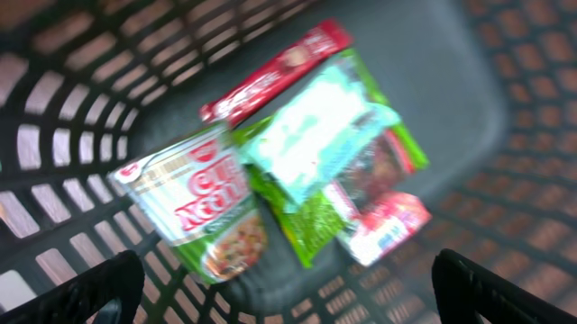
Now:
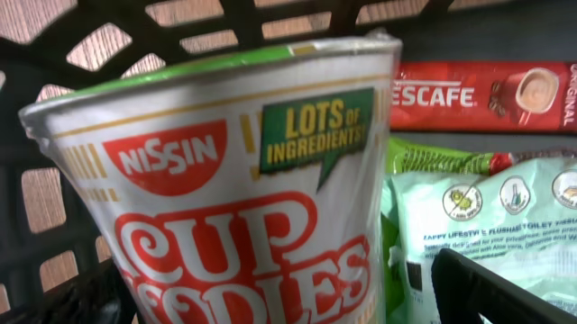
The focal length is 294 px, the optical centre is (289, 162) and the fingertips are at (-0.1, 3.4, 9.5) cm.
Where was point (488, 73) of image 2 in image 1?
[276, 62]
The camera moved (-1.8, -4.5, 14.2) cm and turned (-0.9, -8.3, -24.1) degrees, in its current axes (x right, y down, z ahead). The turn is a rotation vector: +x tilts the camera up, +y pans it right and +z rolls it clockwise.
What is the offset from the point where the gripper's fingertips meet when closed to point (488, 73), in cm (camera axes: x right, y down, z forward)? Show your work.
Match in image 1: (276, 62)
Lens distortion: small
With the camera's turn undone = (276, 62) rotated by (0.9, 8.3, 24.1) degrees = (361, 68)
Shift in x = 361 - 488 = -127 px
Pixels from centre = 361 - 289 = 72 px
Depth = (focal length × move right - pixels from centre × move ahead) / shift = (294 × (-1.8) - 72 × 14.2) / (-127) = (-529.2 - 1022.4) / (-127) = -1551.6 / (-127) = 12.2 cm
Right of the camera ≈ 8.4 cm
Down from the camera ≈ -3.8 cm
From the fingertips = (right, down, depth) - fingertips = (8.4, -3.8, 12.2) - (-0.1, 3.4, 9.5) = (8.5, -7.2, 2.7) cm
Would closing now pinch that exact spot? no
